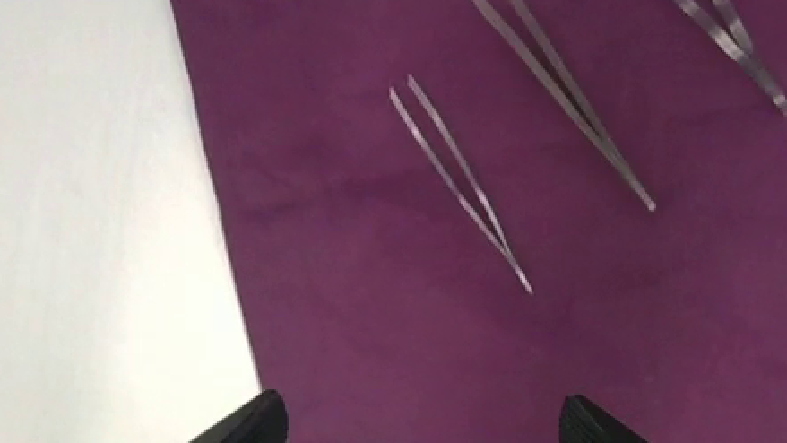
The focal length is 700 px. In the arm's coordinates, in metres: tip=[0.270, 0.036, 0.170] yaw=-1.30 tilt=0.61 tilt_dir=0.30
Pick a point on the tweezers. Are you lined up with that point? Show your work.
Tweezers: at (730, 34)
Where the gripper would land if lowered vertically: (430, 264)
Offset right in the image ≈ 0.117 m
Offset up in the image ≈ 0.093 m
Image right, in the arm's axes = (cos(yaw), sin(yaw)) = (cos(-1.30), sin(-1.30)) = (0.267, -0.964)
Image up, in the arm's axes = (-sin(yaw), cos(yaw)) = (0.964, 0.267)
Move = offset right × image right + offset up × image up = 0.117 × (0.267, -0.964) + 0.093 × (0.964, 0.267) = (0.121, -0.088) m
New position = tip + move = (0.270, 0.036) + (0.121, -0.088) = (0.391, -0.052) m
Distance to move = √(0.121² + (-0.088)²) = 0.150 m
Lined up (within 0.02 m)? 0.150 ≥ 0.02, so no
